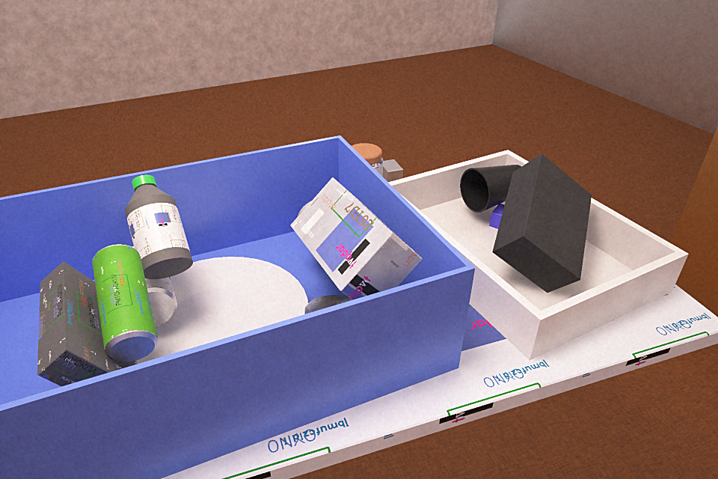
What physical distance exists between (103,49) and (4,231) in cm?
353.5

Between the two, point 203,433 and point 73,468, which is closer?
point 73,468

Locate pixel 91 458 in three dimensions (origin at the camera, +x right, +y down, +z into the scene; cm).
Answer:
(-26.5, 21.7, 54.2)

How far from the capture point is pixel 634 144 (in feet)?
11.427

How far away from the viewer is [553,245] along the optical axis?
80.4 centimetres

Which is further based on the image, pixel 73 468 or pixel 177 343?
pixel 177 343

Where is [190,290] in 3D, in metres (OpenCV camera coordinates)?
(-0.260, 0.079, 0.845)

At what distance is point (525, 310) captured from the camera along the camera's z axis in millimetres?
725

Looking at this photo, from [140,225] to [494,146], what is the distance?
302.1cm

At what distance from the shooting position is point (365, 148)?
1.001 meters

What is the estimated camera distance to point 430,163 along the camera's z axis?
10.660 ft

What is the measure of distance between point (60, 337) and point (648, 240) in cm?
82.4

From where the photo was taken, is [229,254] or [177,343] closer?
[177,343]

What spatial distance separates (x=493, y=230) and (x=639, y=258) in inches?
9.53

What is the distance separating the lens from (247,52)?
14.017ft

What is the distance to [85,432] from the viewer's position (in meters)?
0.522

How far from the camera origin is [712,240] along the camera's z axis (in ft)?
6.657
